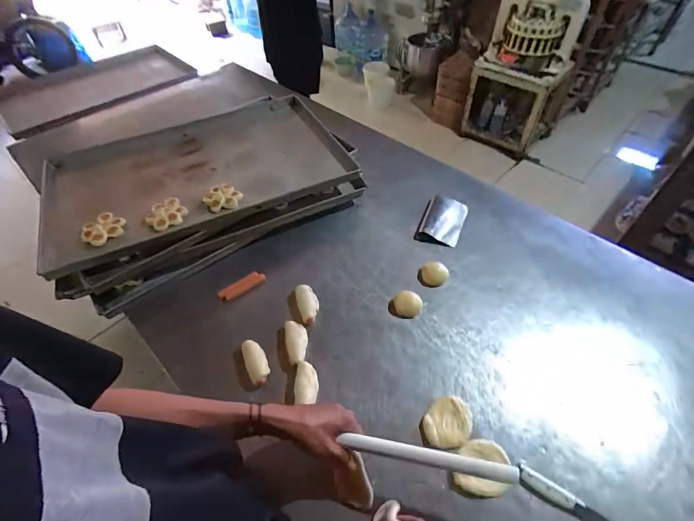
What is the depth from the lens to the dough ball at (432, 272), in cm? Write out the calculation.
Edge pixels: (420, 274), (449, 274)
True size across the view ≈ 6.6 cm
Size in the image = 449 − 420 = 29 px
Focal length ≈ 370 px
Depth = focal length × true size / size in the image = 370 × 6.6 / 29 = 84.2 cm
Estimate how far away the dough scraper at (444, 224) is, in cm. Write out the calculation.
Edge pixels: (450, 198), (433, 243)
True size across the view ≈ 12.3 cm
Size in the image = √((450 − 433)² + (243 − 198)²) = 48 px
Depth = focal length × true size / size in the image = 370 × 12.3 / 48 = 94.8 cm
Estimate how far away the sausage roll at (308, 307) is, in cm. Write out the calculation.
Edge pixels: (300, 284), (313, 322)
True size across the view ≈ 8.5 cm
Size in the image = √((313 − 300)² + (322 − 284)²) = 40 px
Depth = focal length × true size / size in the image = 370 × 8.5 / 40 = 78.6 cm
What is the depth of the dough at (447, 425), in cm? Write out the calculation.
Edge pixels: (447, 395), (447, 449)
True size across the view ≈ 9.1 cm
Size in the image = 449 − 395 = 54 px
Depth = focal length × true size / size in the image = 370 × 9.1 / 54 = 62.4 cm
